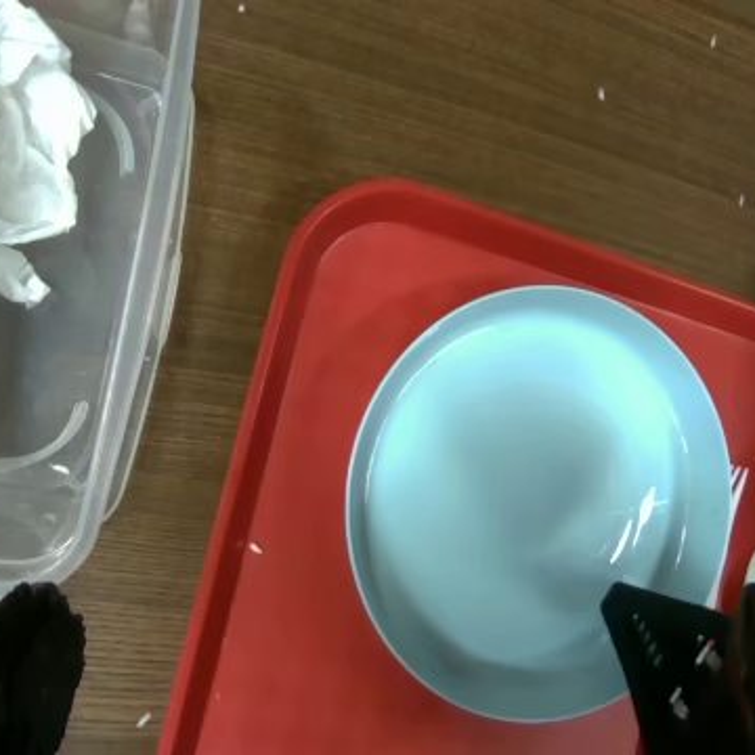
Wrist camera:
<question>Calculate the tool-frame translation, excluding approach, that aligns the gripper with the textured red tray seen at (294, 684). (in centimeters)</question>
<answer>The sideways and vertical offset from the gripper's axis to the textured red tray seen at (294, 684) is 4.5 centimeters left and 16.0 centimeters down.</answer>
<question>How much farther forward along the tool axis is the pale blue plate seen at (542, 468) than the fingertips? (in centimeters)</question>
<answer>To be level with the pale blue plate seen at (542, 468), the gripper must still advance 18.9 centimeters.</answer>
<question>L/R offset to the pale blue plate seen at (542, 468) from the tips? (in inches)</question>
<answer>With respect to the gripper tips, the lateral displacement of the pale blue plate seen at (542, 468) is 2.4 inches right.</answer>
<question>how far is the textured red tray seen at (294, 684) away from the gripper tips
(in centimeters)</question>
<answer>The distance separating the textured red tray seen at (294, 684) from the fingertips is 20.6 centimeters.</answer>
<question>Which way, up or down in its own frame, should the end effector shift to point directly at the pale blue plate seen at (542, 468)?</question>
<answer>To aim directly at the pale blue plate seen at (542, 468), the end effector must shift, in its own frame, down.</answer>
